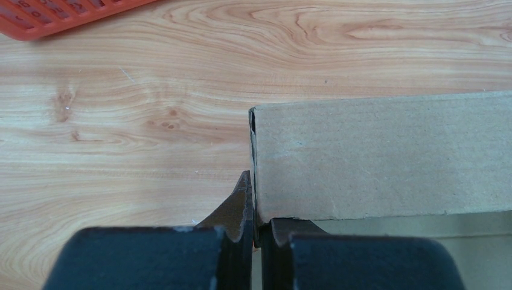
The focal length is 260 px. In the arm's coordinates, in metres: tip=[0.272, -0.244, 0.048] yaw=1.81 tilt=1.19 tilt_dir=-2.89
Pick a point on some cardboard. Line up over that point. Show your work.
Cardboard: pixel (360, 158)
Spot straight below the gripper: (258, 178)
Error right in the picture ~ 0.039 m
Error up in the picture ~ -0.003 m
Picture right, in the arm's axes = (cos(yaw), sin(yaw)) = (cos(1.81), sin(1.81)) = (-0.237, 0.972)
Picture up, in the arm's axes = (-sin(yaw), cos(yaw)) = (-0.972, -0.237)
Move = error right * picture right + error up * picture up = 0.039 * (-0.237, 0.972) + (-0.003) * (-0.972, -0.237) = (-0.006, 0.039) m
Target = tip + move = (0.272, -0.244) + (-0.006, 0.039) = (0.266, -0.205) m
Distance to move = sqrt((-0.006)**2 + 0.039**2) = 0.039 m
Lined up before moving (within 0.02 m)? 0.039 >= 0.02, so no
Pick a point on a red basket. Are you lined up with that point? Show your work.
Red basket: pixel (32, 18)
Spot straight below the gripper: (258, 178)
Error right in the picture ~ -0.172 m
Error up in the picture ~ 0.121 m
Picture right, in the arm's axes = (cos(yaw), sin(yaw)) = (cos(1.81), sin(1.81)) = (-0.237, 0.972)
Picture up, in the arm's axes = (-sin(yaw), cos(yaw)) = (-0.972, -0.237)
Move = error right * picture right + error up * picture up = -0.172 * (-0.237, 0.972) + 0.121 * (-0.972, -0.237) = (-0.077, -0.196) m
Target = tip + move = (0.272, -0.244) + (-0.077, -0.196) = (0.195, -0.440) m
Distance to move = sqrt((-0.077)**2 + (-0.196)**2) = 0.211 m
Lined up (within 0.02 m)? 0.211 >= 0.02, so no
